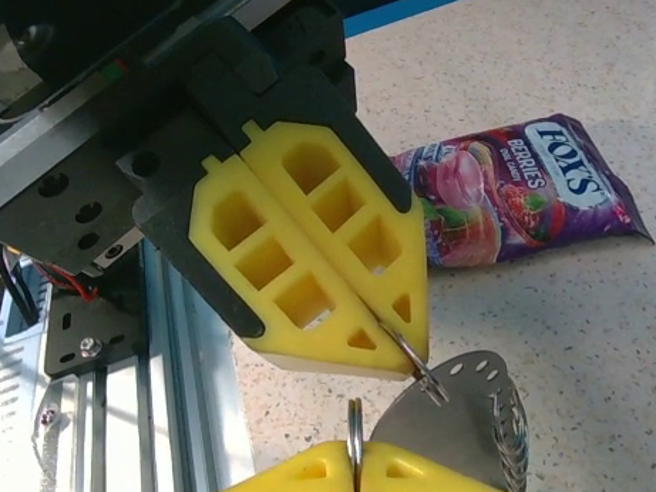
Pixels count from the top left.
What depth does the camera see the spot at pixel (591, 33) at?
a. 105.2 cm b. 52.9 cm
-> b. 52.9 cm
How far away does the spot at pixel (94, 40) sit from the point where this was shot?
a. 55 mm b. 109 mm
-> b. 109 mm
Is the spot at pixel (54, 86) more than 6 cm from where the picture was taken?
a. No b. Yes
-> b. Yes
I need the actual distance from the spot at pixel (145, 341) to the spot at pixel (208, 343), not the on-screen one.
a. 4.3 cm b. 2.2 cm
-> a. 4.3 cm
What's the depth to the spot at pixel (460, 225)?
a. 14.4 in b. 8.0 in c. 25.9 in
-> a. 14.4 in
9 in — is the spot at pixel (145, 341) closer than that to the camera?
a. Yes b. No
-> b. No
